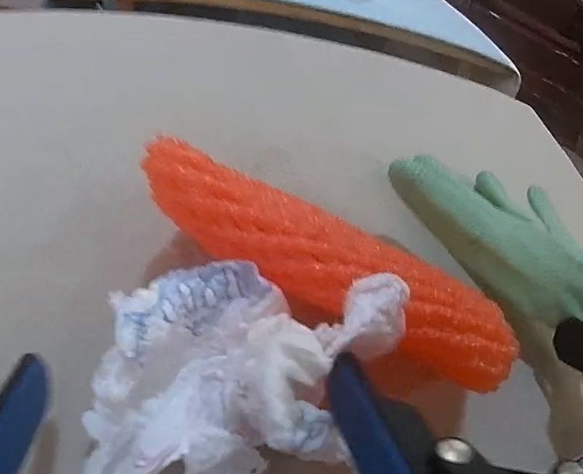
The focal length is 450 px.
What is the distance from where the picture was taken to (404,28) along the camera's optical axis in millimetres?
471

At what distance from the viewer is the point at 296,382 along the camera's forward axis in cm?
10.6

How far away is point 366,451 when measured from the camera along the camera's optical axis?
0.283ft

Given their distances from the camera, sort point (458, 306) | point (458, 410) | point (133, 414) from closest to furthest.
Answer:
point (133, 414) → point (458, 306) → point (458, 410)

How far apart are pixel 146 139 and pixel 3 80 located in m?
0.12

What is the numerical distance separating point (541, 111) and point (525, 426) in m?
1.98

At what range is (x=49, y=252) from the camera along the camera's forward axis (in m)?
0.16

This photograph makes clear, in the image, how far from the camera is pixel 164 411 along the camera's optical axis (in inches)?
3.95

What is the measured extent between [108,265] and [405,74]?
295 mm

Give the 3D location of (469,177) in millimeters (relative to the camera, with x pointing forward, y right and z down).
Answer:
(268, 113, -37)

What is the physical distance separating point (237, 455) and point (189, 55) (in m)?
0.27

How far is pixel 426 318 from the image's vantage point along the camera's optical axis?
122 millimetres

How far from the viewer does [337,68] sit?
328 millimetres

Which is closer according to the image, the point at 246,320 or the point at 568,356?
the point at 246,320

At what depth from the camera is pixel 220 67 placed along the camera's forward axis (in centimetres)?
28.8

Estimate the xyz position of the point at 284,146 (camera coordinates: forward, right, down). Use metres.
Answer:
(0.240, -0.003, -0.048)

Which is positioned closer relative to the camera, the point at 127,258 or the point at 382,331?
the point at 382,331

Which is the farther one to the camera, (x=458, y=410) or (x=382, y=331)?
(x=458, y=410)

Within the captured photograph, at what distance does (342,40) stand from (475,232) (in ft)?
1.20

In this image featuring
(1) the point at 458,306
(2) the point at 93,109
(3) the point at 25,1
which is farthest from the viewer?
(3) the point at 25,1

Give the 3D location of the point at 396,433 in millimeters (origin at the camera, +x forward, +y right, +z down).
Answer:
(82, 22, 38)

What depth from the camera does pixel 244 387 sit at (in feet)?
0.34

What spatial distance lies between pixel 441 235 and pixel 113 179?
0.15m
